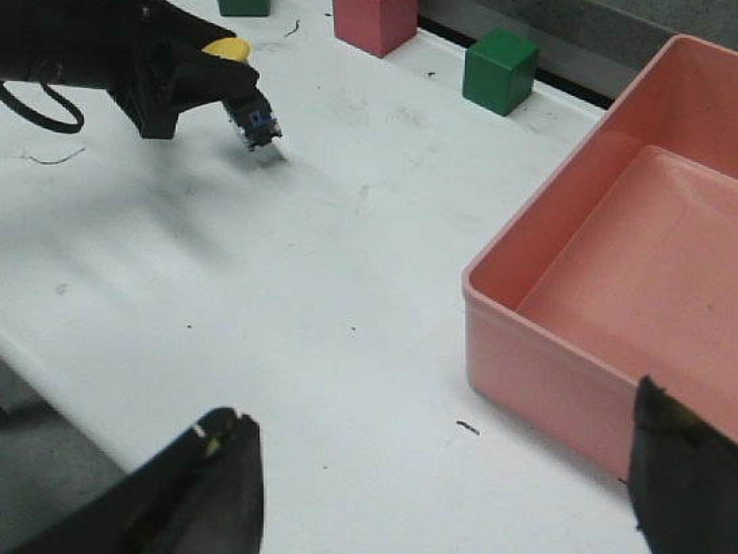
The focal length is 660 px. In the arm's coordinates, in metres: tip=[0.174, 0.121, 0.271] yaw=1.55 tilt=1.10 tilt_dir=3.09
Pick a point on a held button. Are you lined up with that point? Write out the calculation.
Held button: pixel (252, 116)
Going straight down, the gripper lands: below the image
Gap right in the image ≈ -0.125 m
Gap up in the image ≈ 0.365 m
Image right, in the arm's axes = (cos(yaw), sin(yaw)) = (cos(1.55), sin(1.55)) = (0.021, 1.000)
Image up, in the arm's axes = (-sin(yaw), cos(yaw)) = (-1.000, 0.021)
Move = gap right * image right + gap up * image up = -0.125 * (0.021, 1.000) + 0.365 * (-1.000, 0.021) = (-0.368, -0.117) m
New position = tip + move = (0.174, 0.121) + (-0.368, -0.117) = (-0.194, 0.004) m
Length of the move = sqrt((-0.368)^2 + (-0.117)^2) = 0.386 m
Lined up (within 0.02 m)? 0.386 >= 0.02, so no
